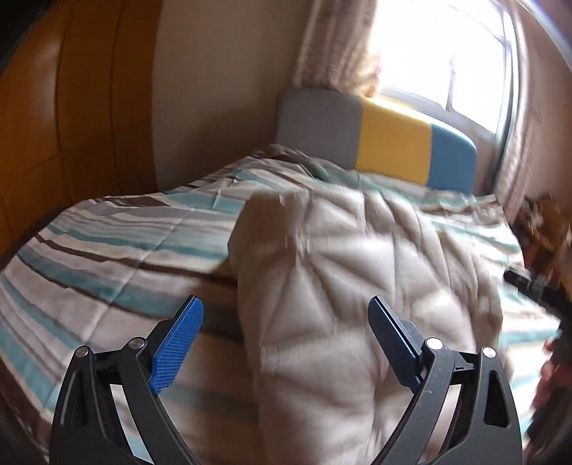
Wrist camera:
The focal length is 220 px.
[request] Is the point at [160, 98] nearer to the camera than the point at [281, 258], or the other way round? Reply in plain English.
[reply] Between the point at [281, 258] and the point at [160, 98], the one closer to the camera is the point at [281, 258].
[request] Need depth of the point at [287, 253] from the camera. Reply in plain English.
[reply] Looking through the camera, the point at [287, 253] is about 20.4 cm away.
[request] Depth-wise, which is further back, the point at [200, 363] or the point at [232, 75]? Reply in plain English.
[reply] Between the point at [200, 363] and the point at [232, 75], the object deeper in the scene is the point at [232, 75].
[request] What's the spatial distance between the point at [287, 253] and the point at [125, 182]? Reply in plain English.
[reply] The estimated distance from the point at [125, 182] to the point at [287, 253] is 142.9 cm.
